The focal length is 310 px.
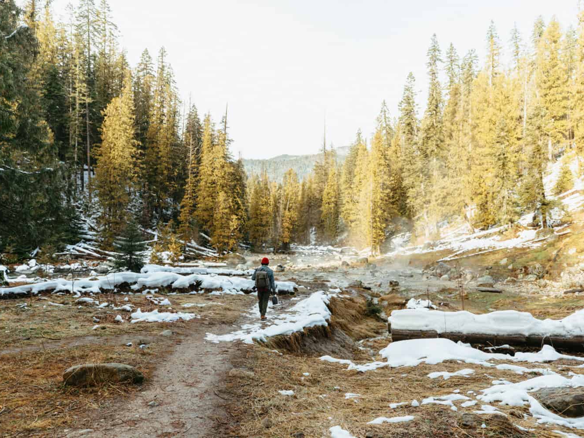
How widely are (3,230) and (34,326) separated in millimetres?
5865

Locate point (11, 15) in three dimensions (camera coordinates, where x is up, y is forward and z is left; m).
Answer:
(6.74, 10.45, 9.26)

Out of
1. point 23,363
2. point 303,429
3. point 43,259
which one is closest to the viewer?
point 303,429

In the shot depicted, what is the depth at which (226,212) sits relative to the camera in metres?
36.1

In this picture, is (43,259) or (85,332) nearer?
(85,332)

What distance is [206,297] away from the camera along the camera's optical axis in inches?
500

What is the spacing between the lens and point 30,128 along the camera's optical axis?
1130cm

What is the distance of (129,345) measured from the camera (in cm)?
618

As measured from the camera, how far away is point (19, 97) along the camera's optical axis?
1060cm

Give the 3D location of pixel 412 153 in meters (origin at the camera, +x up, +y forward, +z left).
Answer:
(9.17, 43.66, -16.99)

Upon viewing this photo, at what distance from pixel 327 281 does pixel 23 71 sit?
56.9 feet

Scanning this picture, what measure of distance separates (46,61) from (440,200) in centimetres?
4740

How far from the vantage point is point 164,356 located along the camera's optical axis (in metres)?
5.76

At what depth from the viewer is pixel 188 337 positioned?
287 inches

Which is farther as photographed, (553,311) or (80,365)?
(553,311)

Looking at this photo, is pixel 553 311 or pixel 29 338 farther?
pixel 553 311

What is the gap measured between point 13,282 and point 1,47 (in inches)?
373

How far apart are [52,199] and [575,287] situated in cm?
2284

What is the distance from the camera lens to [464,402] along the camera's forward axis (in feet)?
11.9

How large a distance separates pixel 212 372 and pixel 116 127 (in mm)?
34392

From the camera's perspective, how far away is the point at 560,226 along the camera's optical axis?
71.3ft

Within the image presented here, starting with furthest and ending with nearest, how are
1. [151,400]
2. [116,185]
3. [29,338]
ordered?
[116,185] > [29,338] > [151,400]

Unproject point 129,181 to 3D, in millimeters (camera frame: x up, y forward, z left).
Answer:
(3928, 33449, 17250)
